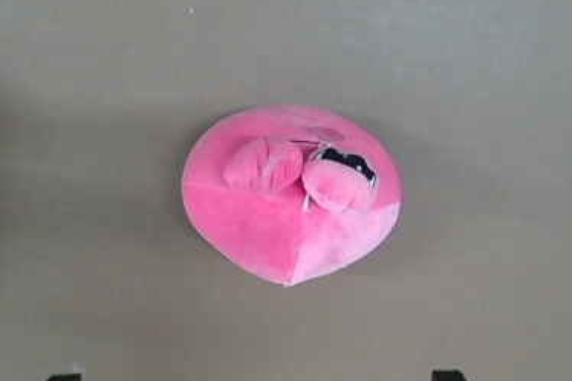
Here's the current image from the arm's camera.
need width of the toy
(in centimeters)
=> ~17.3 centimeters.
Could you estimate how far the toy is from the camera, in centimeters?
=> ~43.5 centimeters.
